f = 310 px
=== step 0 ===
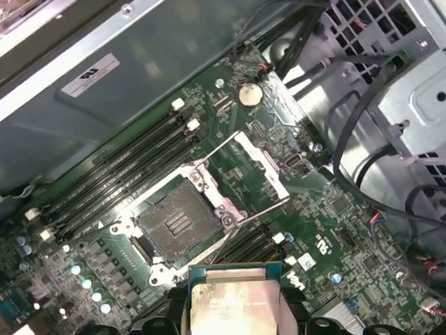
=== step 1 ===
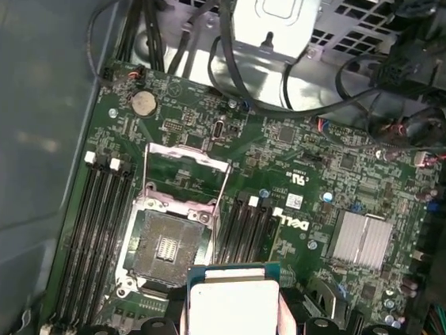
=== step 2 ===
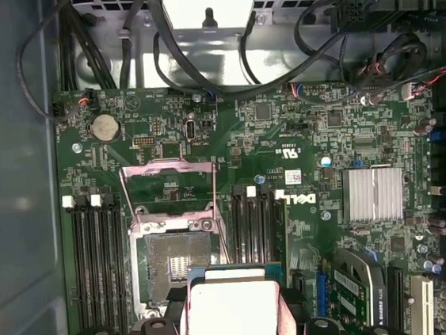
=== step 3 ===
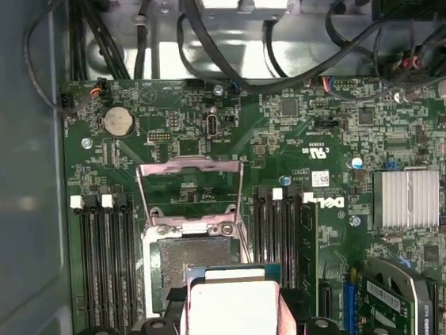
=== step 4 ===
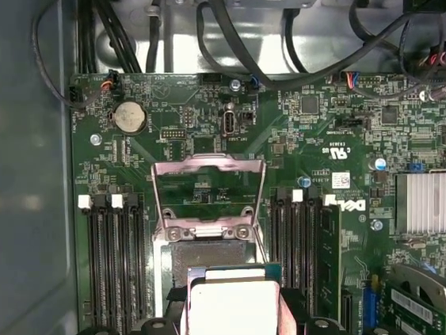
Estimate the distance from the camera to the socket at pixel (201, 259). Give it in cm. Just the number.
21.3
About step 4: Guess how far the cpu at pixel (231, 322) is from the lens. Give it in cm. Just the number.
14.7
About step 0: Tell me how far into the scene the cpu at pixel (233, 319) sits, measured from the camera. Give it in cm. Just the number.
14.4
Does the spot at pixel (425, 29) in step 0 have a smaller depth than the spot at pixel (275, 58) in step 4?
yes
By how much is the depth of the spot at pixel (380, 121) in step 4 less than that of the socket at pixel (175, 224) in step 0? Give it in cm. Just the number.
3.7
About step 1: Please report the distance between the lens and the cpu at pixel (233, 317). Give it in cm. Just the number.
14.1
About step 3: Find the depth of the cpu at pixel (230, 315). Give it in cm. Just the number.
14.2
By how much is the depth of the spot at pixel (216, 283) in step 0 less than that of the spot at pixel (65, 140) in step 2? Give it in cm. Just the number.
10.1
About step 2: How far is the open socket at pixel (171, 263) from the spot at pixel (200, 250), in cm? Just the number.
2.5
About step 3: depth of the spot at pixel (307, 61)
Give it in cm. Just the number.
24.9
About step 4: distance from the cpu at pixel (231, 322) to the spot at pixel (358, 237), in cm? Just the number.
12.7
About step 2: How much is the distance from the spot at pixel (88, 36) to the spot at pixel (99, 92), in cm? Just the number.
4.8
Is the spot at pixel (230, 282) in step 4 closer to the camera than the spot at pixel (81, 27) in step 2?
yes
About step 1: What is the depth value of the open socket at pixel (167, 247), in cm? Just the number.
26.5
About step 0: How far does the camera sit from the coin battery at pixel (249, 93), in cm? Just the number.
26.8
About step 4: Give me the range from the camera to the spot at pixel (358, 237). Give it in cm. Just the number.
22.8
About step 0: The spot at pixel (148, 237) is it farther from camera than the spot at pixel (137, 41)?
yes
